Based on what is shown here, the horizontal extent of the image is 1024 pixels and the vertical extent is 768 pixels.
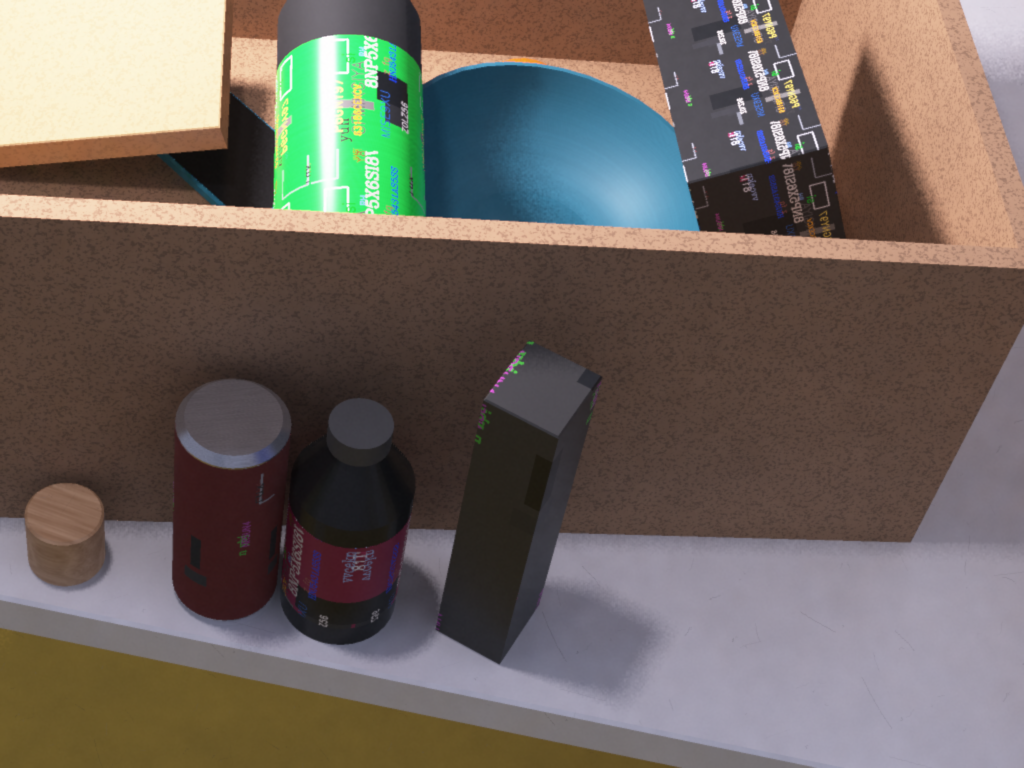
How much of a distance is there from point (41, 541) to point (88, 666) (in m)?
1.082

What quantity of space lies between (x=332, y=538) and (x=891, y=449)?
0.300 m

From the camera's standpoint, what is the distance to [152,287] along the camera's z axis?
865 mm

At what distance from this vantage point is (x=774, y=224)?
0.967m

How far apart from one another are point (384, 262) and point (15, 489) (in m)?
0.247

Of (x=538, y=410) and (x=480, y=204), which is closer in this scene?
(x=538, y=410)

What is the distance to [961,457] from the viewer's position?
111.1cm

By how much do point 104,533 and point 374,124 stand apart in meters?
0.245

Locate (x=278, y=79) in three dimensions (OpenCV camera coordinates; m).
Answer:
(-0.120, -0.157, 0.991)

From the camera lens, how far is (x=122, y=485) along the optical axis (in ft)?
3.200

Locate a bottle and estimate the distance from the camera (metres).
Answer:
(347, 527), 0.894 metres

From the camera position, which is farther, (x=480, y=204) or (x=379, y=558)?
(x=480, y=204)

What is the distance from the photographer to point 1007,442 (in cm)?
112.4

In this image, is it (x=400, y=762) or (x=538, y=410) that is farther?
(x=400, y=762)

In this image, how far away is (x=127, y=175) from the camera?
1.156 meters

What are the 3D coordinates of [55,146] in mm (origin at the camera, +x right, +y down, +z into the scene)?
(-263, -137, 1110)

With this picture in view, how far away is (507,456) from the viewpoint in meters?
0.860

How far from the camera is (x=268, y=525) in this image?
36.10 inches
